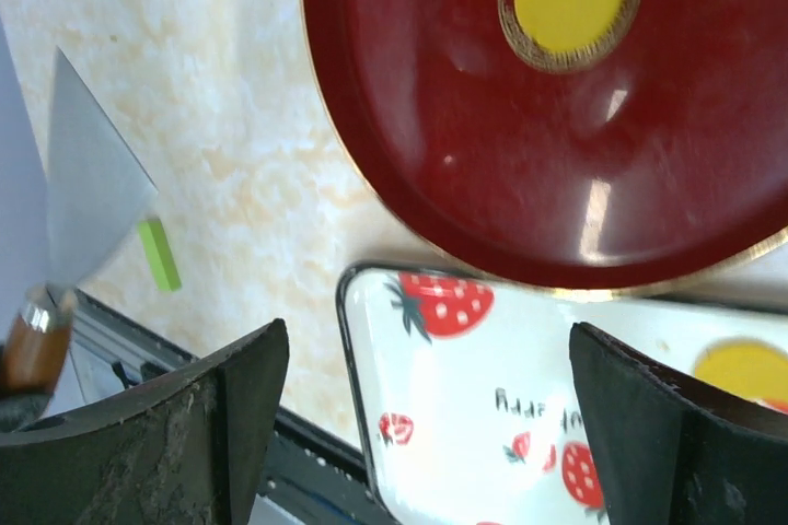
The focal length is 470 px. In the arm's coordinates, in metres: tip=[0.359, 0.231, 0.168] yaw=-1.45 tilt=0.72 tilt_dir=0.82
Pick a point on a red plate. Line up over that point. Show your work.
Red plate: at (603, 175)
Going straight down, the gripper lands at: (559, 226)
Offset right in the picture ≈ 0.021 m
Offset up in the picture ≈ 0.032 m
Picture right, in the arm's axes = (cos(yaw), sin(yaw)) = (cos(-1.45), sin(-1.45)) = (0.121, -0.993)
Picture up, in the arm's axes = (-sin(yaw), cos(yaw)) = (0.993, 0.121)
Move = offset right × picture right + offset up × picture up = 0.021 × (0.121, -0.993) + 0.032 × (0.993, 0.121) = (0.034, -0.017) m
New position = tip + move = (0.359, 0.231) + (0.034, -0.017) = (0.393, 0.214) m
Length of the move = √(0.034² + (-0.017)²) = 0.038 m
Lined up already (within 0.02 m)? 0.038 ≥ 0.02, so no
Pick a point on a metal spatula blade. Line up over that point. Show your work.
Metal spatula blade: at (101, 186)
Going straight down, the gripper lands at: (559, 226)
Offset right in the picture ≈ -0.149 m
Offset up in the picture ≈ 0.035 m
Picture right, in the arm's axes = (cos(yaw), sin(yaw)) = (cos(-1.45), sin(-1.45)) = (0.121, -0.993)
Picture up, in the arm's axes = (-sin(yaw), cos(yaw)) = (0.993, 0.121)
Move = offset right × picture right + offset up × picture up = -0.149 × (0.121, -0.993) + 0.035 × (0.993, 0.121) = (0.017, 0.152) m
New position = tip + move = (0.359, 0.231) + (0.017, 0.152) = (0.376, 0.383) m
Length of the move = √(0.017² + 0.152²) = 0.153 m
Lined up already (within 0.02 m)? 0.153 ≥ 0.02, so no
